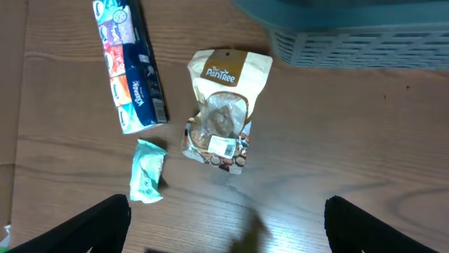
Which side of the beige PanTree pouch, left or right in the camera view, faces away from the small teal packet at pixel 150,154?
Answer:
Right
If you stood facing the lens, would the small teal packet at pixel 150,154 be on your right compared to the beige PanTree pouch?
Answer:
Yes
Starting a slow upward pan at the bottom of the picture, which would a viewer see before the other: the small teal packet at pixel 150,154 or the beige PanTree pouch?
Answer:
The small teal packet
